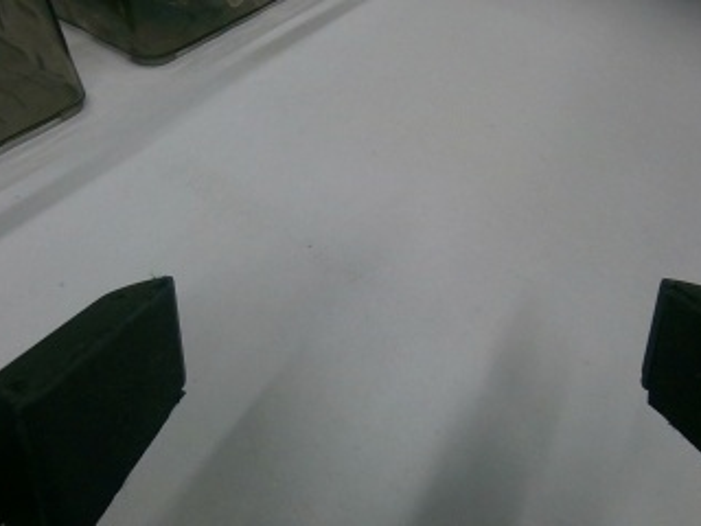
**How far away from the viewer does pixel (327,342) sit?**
About 13.2 cm.

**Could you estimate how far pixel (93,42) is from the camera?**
20.4 cm.

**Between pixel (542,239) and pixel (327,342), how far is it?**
Approximately 8.5 cm.

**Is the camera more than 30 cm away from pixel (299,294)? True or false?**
false

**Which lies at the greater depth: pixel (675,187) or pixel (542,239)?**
Pixel (675,187) is farther.

